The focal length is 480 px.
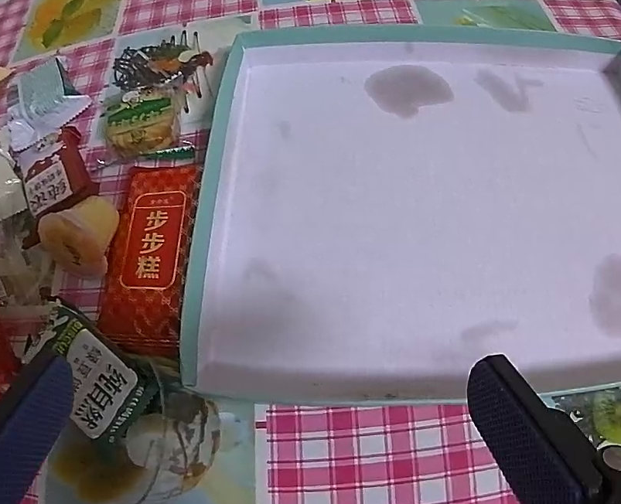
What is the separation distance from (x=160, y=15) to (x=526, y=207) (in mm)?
327

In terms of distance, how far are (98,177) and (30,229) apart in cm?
5.9

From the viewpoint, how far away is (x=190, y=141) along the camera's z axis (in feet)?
0.962

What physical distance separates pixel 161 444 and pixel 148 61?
0.915 feet

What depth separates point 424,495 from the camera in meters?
0.194

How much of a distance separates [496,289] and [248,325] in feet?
0.418

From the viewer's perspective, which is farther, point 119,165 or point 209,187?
point 119,165

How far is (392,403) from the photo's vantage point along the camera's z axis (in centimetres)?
21.2

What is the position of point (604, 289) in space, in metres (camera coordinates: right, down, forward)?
(0.162, 0.023, 0.225)

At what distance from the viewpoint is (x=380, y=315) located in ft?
0.765

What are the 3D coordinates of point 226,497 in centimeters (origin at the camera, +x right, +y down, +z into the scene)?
(-3.7, 11.6, 20.0)

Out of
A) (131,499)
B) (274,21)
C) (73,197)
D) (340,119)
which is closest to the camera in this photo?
(131,499)

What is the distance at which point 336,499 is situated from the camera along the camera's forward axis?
0.646 ft

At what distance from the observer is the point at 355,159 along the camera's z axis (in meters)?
0.274

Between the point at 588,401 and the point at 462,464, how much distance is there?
73mm

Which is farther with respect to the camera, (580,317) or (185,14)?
(185,14)

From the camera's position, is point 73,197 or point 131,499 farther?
point 73,197

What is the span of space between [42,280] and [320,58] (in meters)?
0.235

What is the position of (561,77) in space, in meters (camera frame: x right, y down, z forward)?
(0.184, -0.120, 0.292)

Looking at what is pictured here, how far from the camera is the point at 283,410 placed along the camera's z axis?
0.716ft

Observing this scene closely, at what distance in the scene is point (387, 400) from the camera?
0.214 m

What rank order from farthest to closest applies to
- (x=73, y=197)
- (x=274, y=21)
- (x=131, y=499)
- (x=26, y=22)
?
1. (x=26, y=22)
2. (x=274, y=21)
3. (x=73, y=197)
4. (x=131, y=499)

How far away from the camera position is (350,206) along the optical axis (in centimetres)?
26.1
